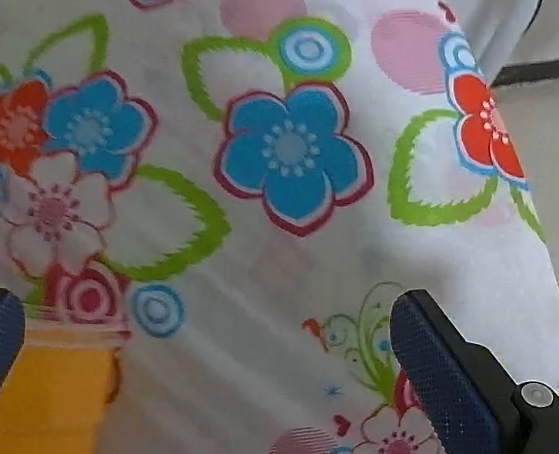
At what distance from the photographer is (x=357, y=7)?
10.68 inches

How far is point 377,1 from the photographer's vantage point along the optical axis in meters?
0.273

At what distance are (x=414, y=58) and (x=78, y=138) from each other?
200mm

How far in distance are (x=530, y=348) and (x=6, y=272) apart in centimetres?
27.4

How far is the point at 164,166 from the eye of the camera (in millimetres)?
239

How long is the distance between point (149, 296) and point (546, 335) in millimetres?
201

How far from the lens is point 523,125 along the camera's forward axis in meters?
1.048

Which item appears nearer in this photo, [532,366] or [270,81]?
[532,366]

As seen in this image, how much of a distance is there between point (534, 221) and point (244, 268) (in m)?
0.156

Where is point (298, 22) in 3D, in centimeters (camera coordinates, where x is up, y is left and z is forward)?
(12.2, -1.4, 26.8)

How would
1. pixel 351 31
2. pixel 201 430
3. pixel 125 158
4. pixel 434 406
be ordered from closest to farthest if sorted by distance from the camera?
1. pixel 434 406
2. pixel 201 430
3. pixel 125 158
4. pixel 351 31

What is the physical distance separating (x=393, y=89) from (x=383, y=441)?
18.2 cm

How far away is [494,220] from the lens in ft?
0.754

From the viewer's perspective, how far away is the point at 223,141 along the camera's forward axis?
0.244 metres

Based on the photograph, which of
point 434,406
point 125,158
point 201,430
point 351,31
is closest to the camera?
point 434,406

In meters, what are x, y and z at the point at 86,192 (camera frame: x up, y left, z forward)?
(0.017, 0.102, 0.235)

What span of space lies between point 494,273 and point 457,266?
0.069 feet

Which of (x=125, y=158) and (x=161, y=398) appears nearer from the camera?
(x=161, y=398)

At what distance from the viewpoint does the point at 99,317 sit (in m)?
0.216

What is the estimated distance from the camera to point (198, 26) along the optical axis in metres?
0.268

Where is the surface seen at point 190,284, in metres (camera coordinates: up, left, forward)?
(-0.028, 0.042, 0.221)

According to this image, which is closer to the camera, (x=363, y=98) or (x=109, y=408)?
(x=109, y=408)

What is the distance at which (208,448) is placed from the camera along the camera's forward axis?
199 mm
